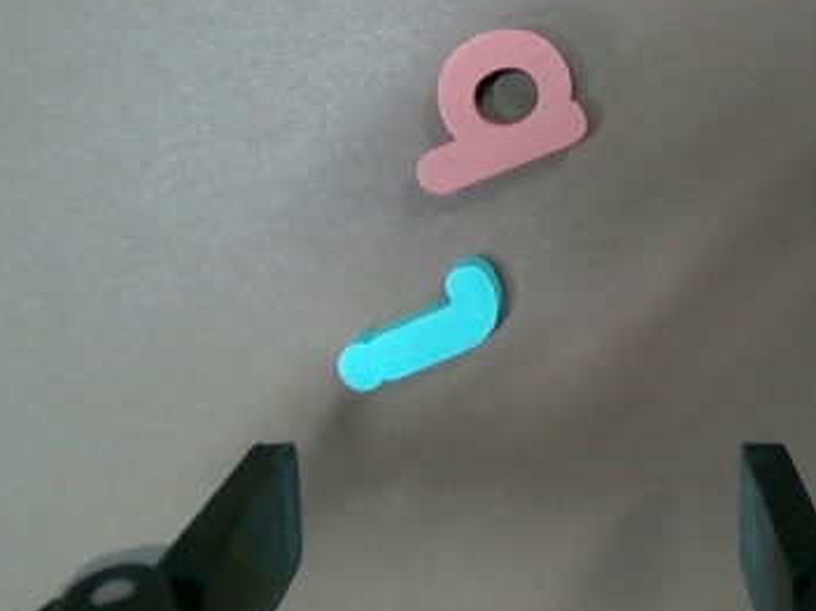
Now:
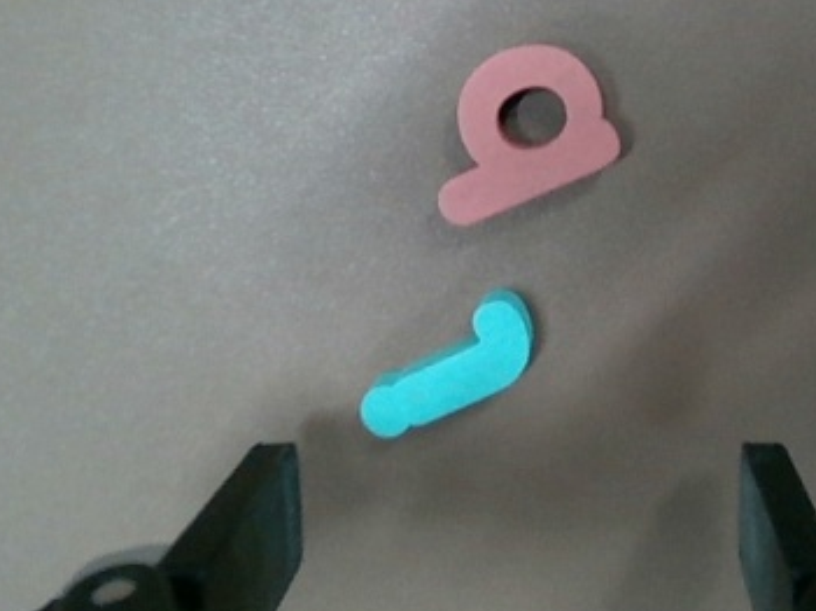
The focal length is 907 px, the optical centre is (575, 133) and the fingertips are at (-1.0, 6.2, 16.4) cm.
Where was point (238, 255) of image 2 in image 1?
[227, 218]
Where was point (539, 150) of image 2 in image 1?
[512, 127]
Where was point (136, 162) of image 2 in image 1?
[132, 127]
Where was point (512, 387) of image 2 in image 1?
[480, 347]
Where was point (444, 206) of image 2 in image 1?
[421, 177]
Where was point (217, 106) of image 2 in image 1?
[210, 77]
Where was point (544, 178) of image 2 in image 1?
[515, 153]
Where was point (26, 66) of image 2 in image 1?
[29, 33]
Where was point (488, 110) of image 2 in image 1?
[466, 88]
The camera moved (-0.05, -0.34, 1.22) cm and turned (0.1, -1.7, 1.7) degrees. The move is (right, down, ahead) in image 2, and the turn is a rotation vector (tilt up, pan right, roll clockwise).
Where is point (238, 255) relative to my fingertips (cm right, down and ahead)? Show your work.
Match in image 1: (227, 218)
Lens distortion: small
Corrected for the turn = (227, 218) rotated by (-0.1, 1.7, -1.7) degrees = (260, 228)
Disparity in y = 228 - 255 = -27 px
Pixels from centre = 228 - 133 = 95 px
Depth = (focal length × move down - pixels from centre × move ahead) / disparity = (907 × (-0.34) - 95 × 1.22) / (-27) = (-308.38 - 115.9) / (-27) = -424.28 / (-27) = 15.7 cm
Right of the camera = (x - centre x) × depth / focal length = (238 - 575) × 15.7 / 907 = -5.8 cm
Down from the camera = (y - centre y) × depth / focal length = (255 - 133) × 15.7 / 907 = 2.1 cm
From the fingertips = (right, down, depth) - fingertips = (-5.8, 2.1, 15.7) - (-1.0, 6.2, 16.4) = (-4.8, -4.1, -0.7) cm
Between the fingers? no
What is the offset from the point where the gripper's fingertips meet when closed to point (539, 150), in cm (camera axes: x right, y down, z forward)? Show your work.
Match in image 1: (512, 127)
Lens distortion: small
Corrected for the turn = (512, 127) rotated by (-0.1, 1.7, -1.7) degrees = (539, 130)
Disparity in y = 130 - 150 = -20 px
Pixels from centre = 130 - 133 = -3 px
Depth = (focal length × move down - pixels from centre × move ahead) / disparity = (907 × (-0.34) - (-3) × 1.22) / (-20) = (-308.38 - (-3.66)) / (-20) = -304.72 / (-20) = 15.2 cm
Right of the camera = (x - centre x) × depth / focal length = (539 - 575) × 15.2 / 907 = -0.6 cm
Down from the camera = (y - centre y) × depth / focal length = (150 - 133) × 15.2 / 907 = 0.3 cm
From the fingertips = (right, down, depth) - fingertips = (-0.6, 0.3, 15.2) - (-1.0, 6.2, 16.4) = (0.4, -5.9, -1.2) cm
Between the fingers? no
